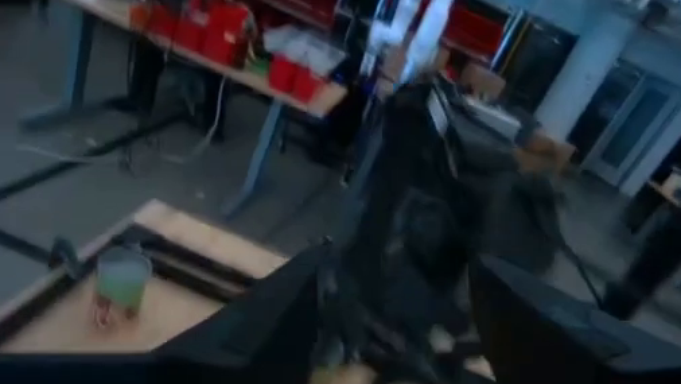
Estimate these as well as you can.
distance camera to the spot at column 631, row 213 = 196.8 in
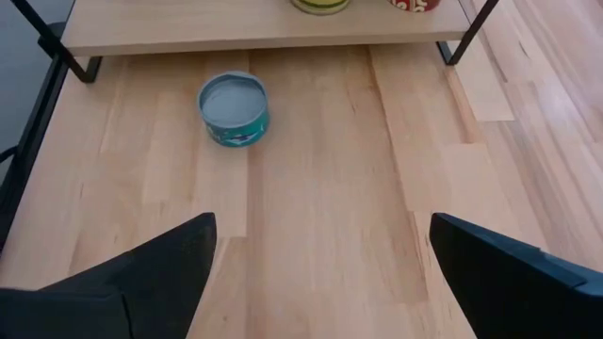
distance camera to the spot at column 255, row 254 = 9.7 in
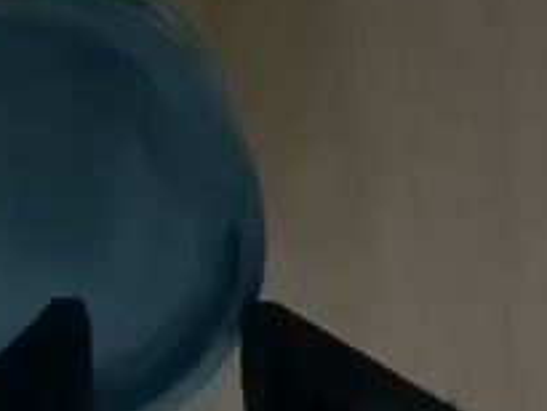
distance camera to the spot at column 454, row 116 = 5.7 in
